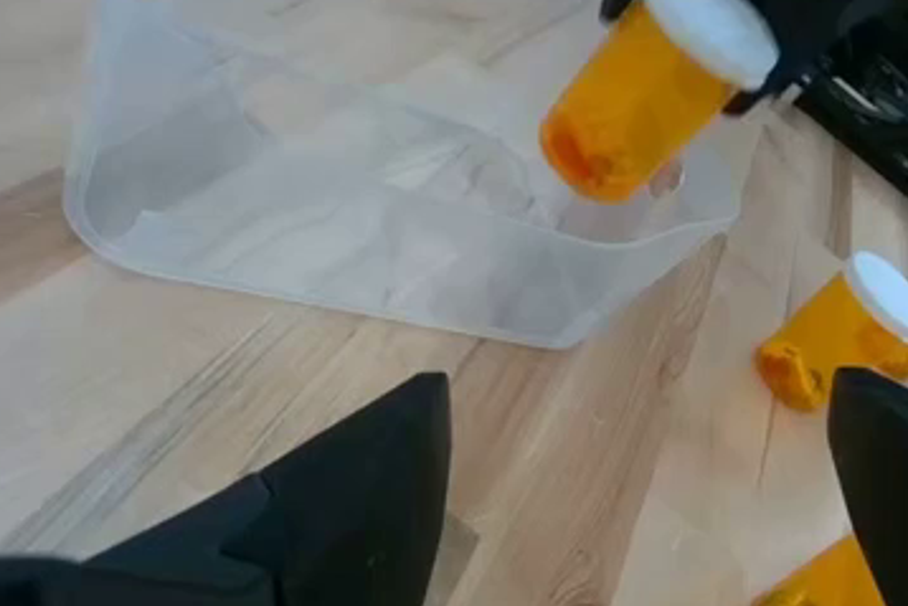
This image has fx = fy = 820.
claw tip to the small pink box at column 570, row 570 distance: small pink box not visible
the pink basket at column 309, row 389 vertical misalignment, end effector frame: can't see any pink basket
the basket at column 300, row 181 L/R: left
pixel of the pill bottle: column 650, row 87
